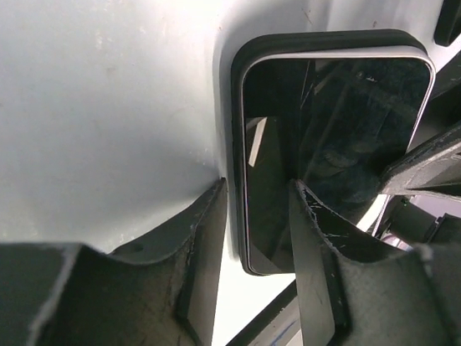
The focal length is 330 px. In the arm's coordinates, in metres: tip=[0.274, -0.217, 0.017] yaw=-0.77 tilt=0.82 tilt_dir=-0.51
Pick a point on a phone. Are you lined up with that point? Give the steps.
Phone: pixel (328, 105)
Going straight down, the gripper lands at: (255, 186)
Error right in the picture ≈ 0.025 m
Error up in the picture ≈ 0.039 m
Picture right, in the arm's axes = (cos(yaw), sin(yaw)) = (cos(-0.77), sin(-0.77)) = (0.718, -0.696)
Picture up, in the arm's axes = (-sin(yaw), cos(yaw)) = (0.696, 0.718)
Move = error right · picture right + error up · picture up = 0.025 · (0.718, -0.696) + 0.039 · (0.696, 0.718) = (0.045, 0.011) m
New position = tip + move = (0.274, -0.217) + (0.045, 0.011) = (0.319, -0.206) m
Distance to move = √(0.045² + 0.011²) = 0.046 m
Lined up (within 0.02 m)? 0.046 ≥ 0.02, so no
